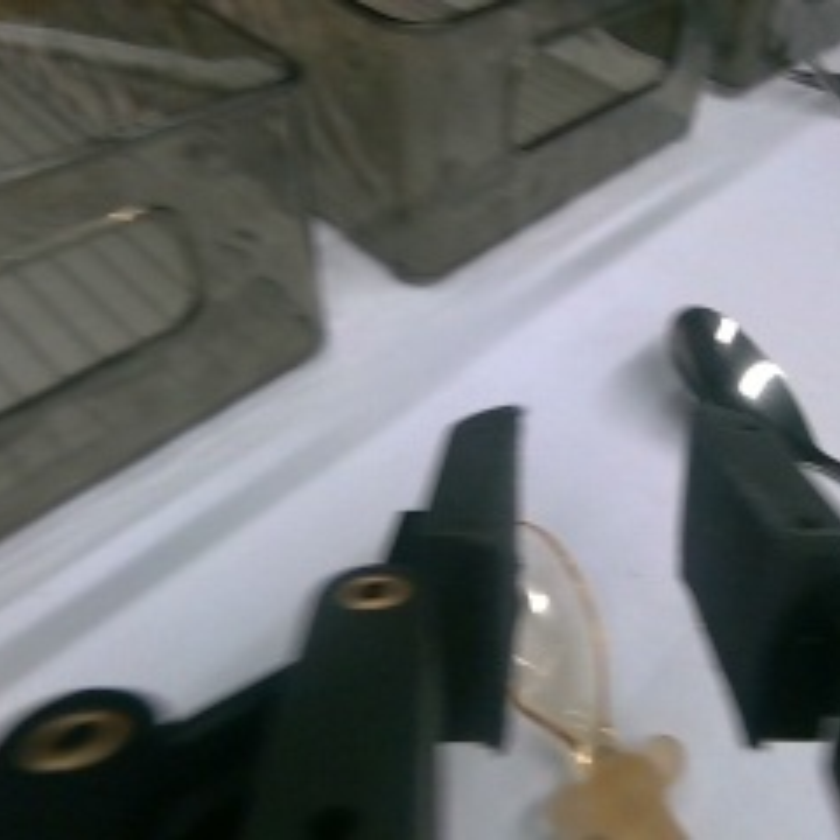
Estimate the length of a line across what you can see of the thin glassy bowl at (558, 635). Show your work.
Actual size ≈ 5.0 cm
Opposite edges: (547, 535), (567, 761)
Size in pixels = √((567 - 547)² + (761 - 535)²) = 227 px
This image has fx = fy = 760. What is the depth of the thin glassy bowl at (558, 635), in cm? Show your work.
Distance from the camera = focal length · actual size / size in pixels = 760 · 5.0 / 227 = 16.7 cm
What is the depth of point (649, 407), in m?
0.208
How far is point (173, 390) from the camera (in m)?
0.175
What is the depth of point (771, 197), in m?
0.281
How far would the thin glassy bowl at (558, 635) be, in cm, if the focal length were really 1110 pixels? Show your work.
Distance from the camera = focal length · actual size / size in pixels = 1110 · 5.0 / 227 = 24.4 cm
